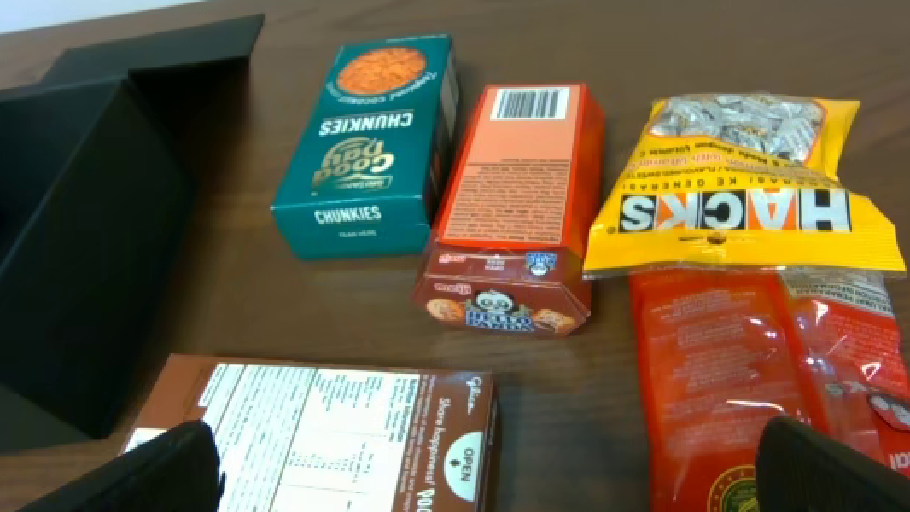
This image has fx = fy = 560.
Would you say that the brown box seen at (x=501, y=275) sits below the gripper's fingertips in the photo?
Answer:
no
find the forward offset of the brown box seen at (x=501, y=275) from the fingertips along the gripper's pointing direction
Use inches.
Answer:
5.4 in
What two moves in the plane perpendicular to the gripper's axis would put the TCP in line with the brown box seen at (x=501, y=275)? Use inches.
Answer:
right by 0.3 in, down by 1.2 in
